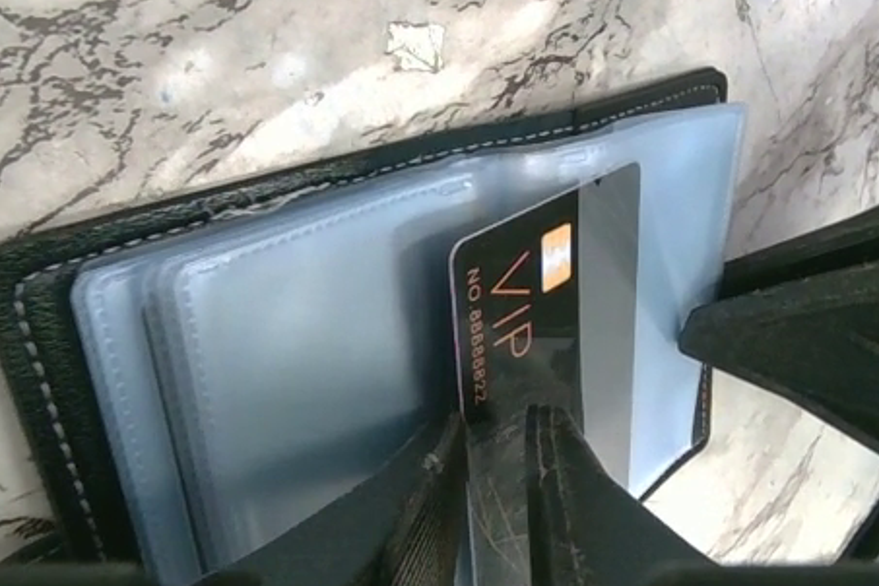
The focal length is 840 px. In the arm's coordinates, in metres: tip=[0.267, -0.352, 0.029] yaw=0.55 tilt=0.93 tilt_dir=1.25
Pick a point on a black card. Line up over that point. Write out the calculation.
Black card: pixel (542, 270)
Going straight down, the gripper lands at: (493, 422)
Gap right in the picture ≈ 0.012 m
Gap up in the picture ≈ 0.025 m
Picture right, in the arm's axes = (cos(yaw), sin(yaw)) = (cos(0.55), sin(0.55)) = (0.853, 0.523)
Picture up, in the arm's axes = (-sin(yaw), cos(yaw)) = (-0.523, 0.853)
Move = gap right × picture right + gap up × picture up = 0.012 × (0.853, 0.523) + 0.025 × (-0.523, 0.853) = (-0.003, 0.028) m
Goal = tip + move = (0.267, -0.352) + (-0.003, 0.028) = (0.264, -0.324) m
Distance to move = √((-0.003)² + 0.028²) = 0.028 m
Lined up to begin with (within 0.02 m)? 0.028 ≥ 0.02, so no
